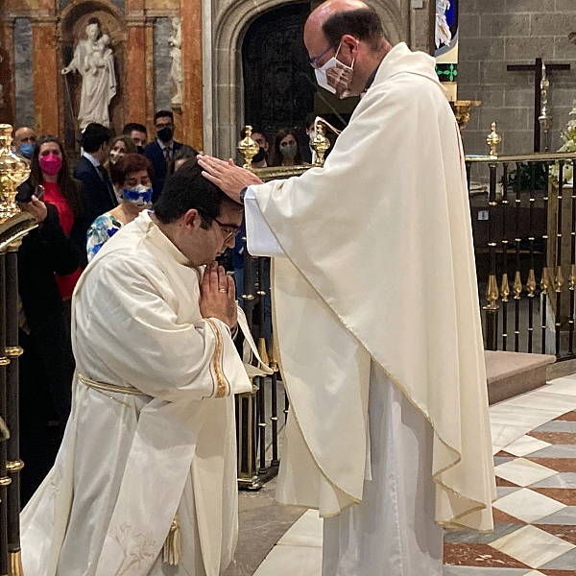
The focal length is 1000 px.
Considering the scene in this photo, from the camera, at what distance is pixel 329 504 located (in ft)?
9.44

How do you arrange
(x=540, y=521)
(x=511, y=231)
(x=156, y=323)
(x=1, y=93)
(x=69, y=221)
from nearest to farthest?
(x=156, y=323), (x=540, y=521), (x=69, y=221), (x=511, y=231), (x=1, y=93)

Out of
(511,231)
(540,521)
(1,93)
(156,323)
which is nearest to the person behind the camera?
(156,323)

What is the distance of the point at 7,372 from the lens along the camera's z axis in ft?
7.87

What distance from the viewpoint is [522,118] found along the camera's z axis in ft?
45.0

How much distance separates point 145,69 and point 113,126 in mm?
852

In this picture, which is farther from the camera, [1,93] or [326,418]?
[1,93]

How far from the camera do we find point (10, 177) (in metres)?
2.35

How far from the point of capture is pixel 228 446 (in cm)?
311

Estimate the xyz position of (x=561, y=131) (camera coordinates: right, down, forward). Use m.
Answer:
(3.72, -2.14, 13.59)

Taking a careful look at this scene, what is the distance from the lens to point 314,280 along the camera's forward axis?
9.37ft

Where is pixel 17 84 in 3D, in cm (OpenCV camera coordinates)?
(-358, -269, 1323)

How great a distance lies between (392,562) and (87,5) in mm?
11716

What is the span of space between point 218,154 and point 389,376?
1026cm

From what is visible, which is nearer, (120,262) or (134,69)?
(120,262)

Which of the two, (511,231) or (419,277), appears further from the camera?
(511,231)

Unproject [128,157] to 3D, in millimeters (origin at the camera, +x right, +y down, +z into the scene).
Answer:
(-735, -598, 4590)

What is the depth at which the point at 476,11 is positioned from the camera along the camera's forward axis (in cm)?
1359

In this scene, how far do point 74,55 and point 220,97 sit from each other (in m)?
2.13

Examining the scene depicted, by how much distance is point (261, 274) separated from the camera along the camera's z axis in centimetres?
447

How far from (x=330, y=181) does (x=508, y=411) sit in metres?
2.95

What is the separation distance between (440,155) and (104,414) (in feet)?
3.95

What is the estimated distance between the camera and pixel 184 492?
294 cm
